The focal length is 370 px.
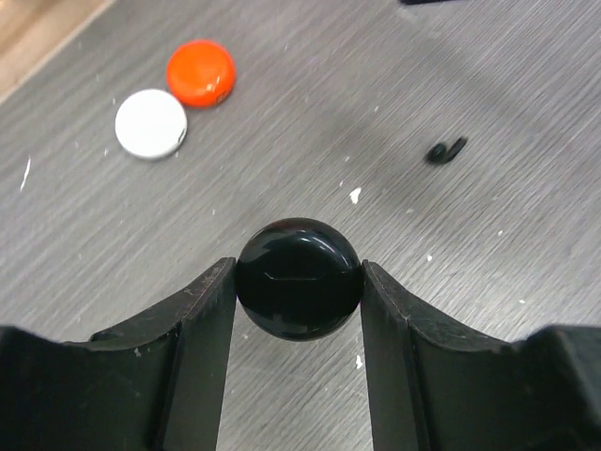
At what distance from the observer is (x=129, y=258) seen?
247mm

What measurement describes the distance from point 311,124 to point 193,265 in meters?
0.13

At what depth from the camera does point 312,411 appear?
21.7 cm

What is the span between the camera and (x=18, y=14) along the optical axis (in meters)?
0.26

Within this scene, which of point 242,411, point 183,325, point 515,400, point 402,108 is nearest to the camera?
point 515,400

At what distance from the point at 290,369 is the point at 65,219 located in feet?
0.61

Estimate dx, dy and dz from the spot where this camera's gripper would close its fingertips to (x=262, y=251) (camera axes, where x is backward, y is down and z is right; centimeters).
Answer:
(1.5, -0.8, -1.2)

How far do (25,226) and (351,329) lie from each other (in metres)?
0.24

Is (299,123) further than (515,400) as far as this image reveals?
Yes

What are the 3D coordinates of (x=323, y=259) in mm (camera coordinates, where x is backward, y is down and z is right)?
(-132, 12, 8)

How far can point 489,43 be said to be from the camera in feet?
0.89

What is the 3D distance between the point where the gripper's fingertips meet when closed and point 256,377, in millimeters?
108

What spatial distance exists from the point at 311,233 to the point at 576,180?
0.21 m

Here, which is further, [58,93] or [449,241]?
[58,93]

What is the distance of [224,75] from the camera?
261 millimetres

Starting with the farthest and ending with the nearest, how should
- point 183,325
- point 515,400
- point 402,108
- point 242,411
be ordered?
1. point 402,108
2. point 242,411
3. point 183,325
4. point 515,400

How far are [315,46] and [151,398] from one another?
27.6cm

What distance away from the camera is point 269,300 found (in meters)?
0.14

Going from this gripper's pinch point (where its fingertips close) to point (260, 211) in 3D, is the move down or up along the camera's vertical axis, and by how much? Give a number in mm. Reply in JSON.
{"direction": "up", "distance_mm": 27}

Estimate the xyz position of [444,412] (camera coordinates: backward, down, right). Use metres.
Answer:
(-0.063, 0.032, 0.025)

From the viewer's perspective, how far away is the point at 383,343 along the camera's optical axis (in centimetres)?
10.2

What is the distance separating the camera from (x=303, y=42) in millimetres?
282

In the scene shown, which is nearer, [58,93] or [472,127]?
[472,127]

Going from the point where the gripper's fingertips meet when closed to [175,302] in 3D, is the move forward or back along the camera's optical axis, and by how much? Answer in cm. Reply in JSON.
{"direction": "back", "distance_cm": 5.1}

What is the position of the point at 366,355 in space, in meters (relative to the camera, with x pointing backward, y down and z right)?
(-0.127, 0.044, 0.023)

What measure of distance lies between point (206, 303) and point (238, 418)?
150 millimetres

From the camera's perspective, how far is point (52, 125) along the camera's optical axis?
0.907ft
